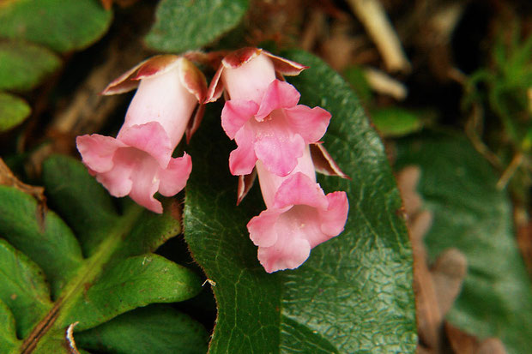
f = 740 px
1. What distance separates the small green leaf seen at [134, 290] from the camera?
About 7.9 centimetres.
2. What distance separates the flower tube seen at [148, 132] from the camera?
About 7.7 centimetres.
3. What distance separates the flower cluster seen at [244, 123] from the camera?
About 7.7 centimetres.
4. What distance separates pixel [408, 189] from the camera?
About 12.2 centimetres.
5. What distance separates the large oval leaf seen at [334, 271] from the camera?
About 8.8 centimetres.
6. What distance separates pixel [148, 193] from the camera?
About 8.0 centimetres.
